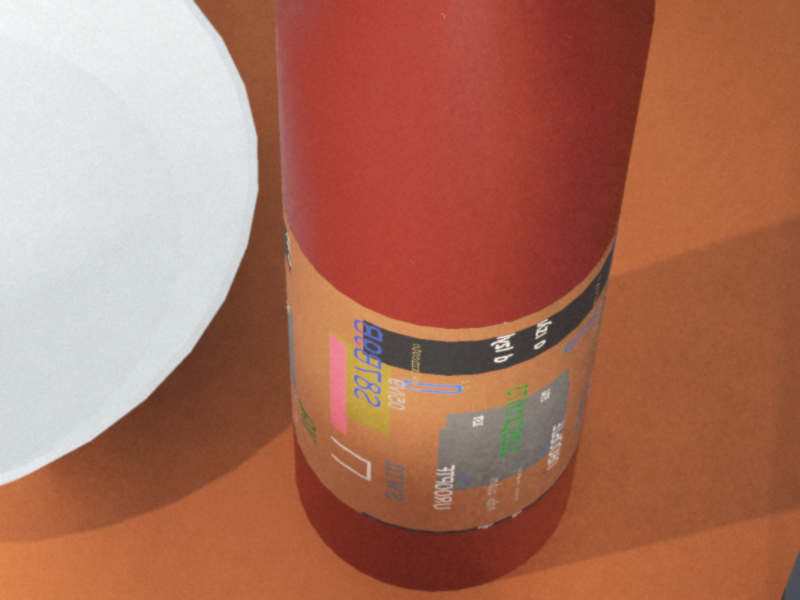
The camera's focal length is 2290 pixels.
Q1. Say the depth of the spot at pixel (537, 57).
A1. 49.5 centimeters from the camera.

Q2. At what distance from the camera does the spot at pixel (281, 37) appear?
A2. Close to 51.8 centimeters.

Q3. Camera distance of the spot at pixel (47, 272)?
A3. I'd say 75.3 centimeters.

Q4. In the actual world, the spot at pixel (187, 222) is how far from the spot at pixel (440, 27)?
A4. roughly 28.4 centimeters

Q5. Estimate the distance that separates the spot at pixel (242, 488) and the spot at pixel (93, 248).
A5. Roughly 10.1 centimeters in a straight line.

